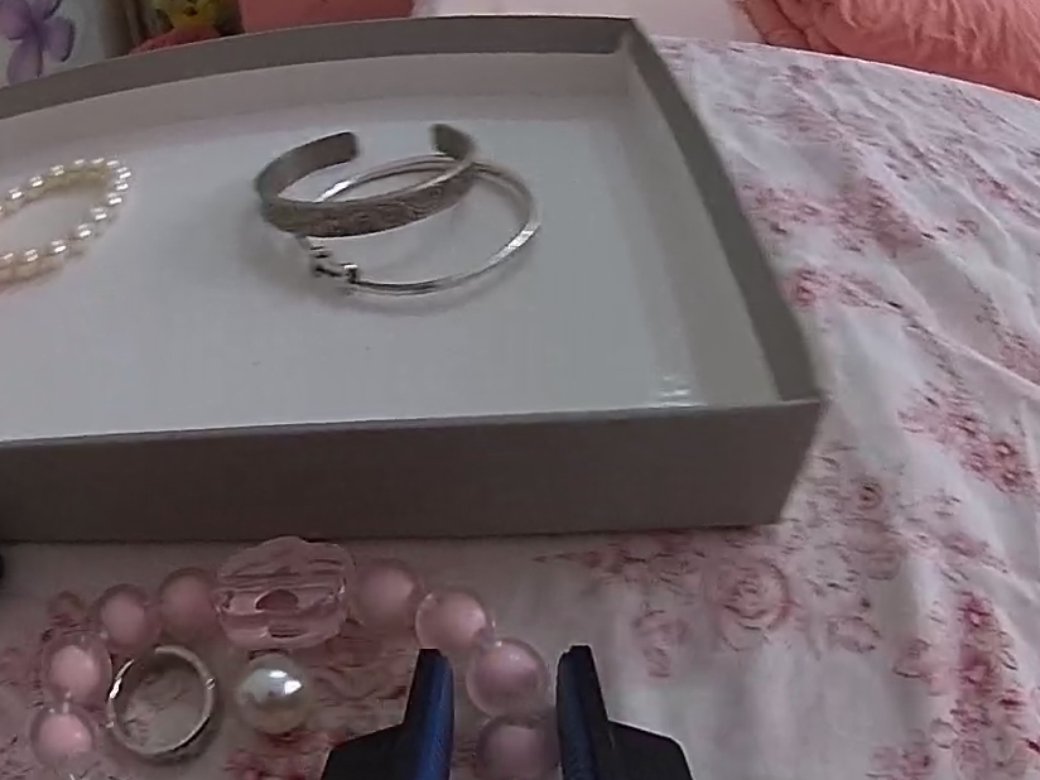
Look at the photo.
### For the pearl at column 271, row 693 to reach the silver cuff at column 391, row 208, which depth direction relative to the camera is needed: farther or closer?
farther

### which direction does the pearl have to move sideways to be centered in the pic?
right

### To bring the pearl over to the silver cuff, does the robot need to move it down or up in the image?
up

